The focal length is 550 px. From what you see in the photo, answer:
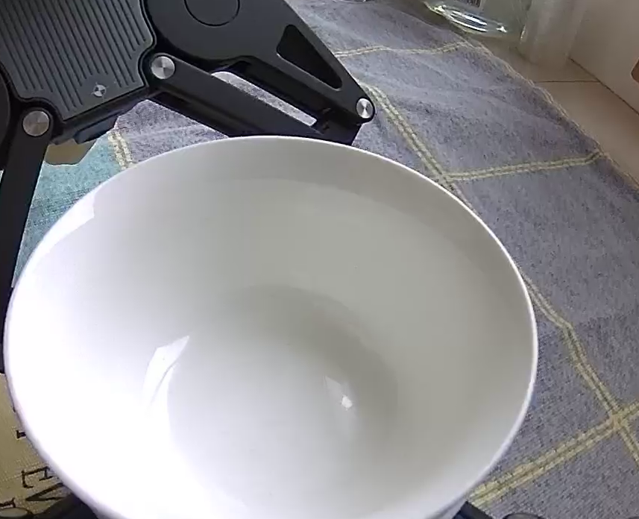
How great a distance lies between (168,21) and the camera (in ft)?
0.494

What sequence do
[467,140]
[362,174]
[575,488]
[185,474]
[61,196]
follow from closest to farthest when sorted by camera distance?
[185,474], [362,174], [575,488], [61,196], [467,140]

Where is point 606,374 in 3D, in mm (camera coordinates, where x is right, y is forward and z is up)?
(131, 223, -46)

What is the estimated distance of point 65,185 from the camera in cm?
25.8

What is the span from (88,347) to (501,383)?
88 millimetres

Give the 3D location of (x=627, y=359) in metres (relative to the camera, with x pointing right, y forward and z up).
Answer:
(0.147, 0.231, -0.041)

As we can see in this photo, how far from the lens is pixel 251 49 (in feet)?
0.537

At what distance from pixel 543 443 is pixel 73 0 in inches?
8.69

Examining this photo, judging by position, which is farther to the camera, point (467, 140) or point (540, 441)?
point (467, 140)

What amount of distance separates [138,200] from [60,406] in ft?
0.178

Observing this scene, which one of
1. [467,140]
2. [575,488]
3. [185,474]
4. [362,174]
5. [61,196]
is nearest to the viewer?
[185,474]

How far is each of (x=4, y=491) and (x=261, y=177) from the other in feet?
0.443

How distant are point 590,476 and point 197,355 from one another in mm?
159

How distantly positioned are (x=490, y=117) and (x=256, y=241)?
0.838 feet

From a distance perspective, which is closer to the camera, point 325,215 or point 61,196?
point 325,215

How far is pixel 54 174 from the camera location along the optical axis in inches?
10.29

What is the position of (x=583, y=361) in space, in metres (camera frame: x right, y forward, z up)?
(0.119, 0.226, -0.041)

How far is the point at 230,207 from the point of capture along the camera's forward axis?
14.1cm

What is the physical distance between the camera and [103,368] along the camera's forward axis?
4.64 inches

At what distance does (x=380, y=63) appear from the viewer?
1.267 ft

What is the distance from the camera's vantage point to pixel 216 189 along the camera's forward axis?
0.139m

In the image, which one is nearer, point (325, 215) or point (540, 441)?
point (325, 215)

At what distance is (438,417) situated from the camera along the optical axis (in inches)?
4.65
